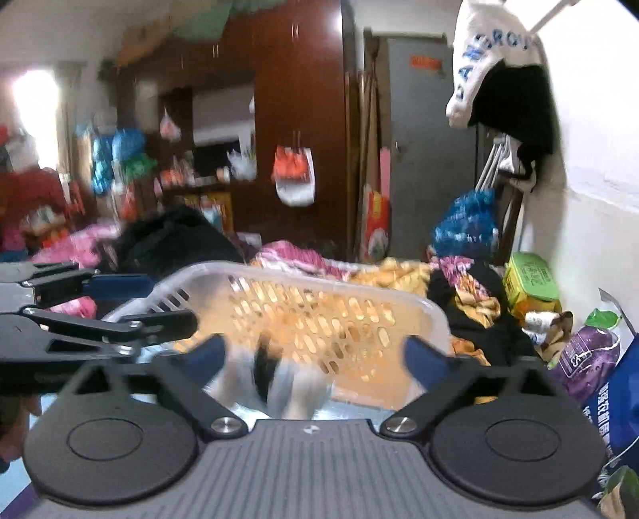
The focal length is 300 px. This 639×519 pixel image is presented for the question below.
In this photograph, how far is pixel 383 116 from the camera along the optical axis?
2379 mm

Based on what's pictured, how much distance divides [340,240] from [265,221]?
694 millimetres

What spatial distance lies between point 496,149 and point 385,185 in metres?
1.22

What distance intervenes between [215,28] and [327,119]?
1.49 m

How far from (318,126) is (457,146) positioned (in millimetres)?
1199

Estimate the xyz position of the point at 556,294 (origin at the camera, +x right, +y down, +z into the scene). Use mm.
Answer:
(854, 94, 794)

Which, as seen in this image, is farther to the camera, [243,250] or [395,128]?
[395,128]

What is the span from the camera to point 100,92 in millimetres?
2563

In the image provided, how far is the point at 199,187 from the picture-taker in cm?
272.9

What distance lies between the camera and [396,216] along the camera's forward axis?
2.57m

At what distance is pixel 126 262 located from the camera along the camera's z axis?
112.4 centimetres

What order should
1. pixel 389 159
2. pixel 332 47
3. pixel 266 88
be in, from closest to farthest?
pixel 332 47
pixel 266 88
pixel 389 159

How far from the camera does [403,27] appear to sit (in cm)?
205.4

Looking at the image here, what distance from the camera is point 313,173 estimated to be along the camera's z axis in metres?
2.31

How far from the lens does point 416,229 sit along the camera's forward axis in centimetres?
255.3

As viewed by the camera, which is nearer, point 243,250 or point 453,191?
point 243,250

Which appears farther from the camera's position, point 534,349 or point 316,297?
point 534,349

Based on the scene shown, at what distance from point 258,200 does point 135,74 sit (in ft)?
7.37

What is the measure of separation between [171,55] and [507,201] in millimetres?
3247

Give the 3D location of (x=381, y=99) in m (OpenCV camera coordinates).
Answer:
(0.595, -1.517, 2.343)

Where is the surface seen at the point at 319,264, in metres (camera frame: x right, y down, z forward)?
(0.019, -0.015, 1.281)

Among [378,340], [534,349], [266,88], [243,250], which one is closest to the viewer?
[378,340]

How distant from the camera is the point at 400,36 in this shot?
6.876 feet
